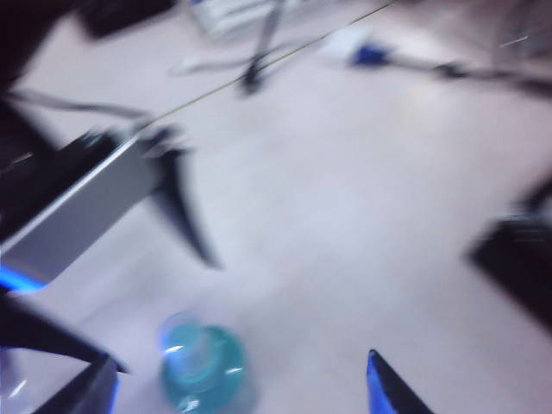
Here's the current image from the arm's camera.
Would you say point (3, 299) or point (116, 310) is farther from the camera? point (116, 310)
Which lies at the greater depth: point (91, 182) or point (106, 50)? point (106, 50)
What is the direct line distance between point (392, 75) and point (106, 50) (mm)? 382
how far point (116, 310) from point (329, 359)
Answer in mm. 172
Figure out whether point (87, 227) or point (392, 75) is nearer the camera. point (87, 227)
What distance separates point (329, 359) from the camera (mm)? 284
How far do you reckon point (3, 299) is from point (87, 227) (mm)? 78
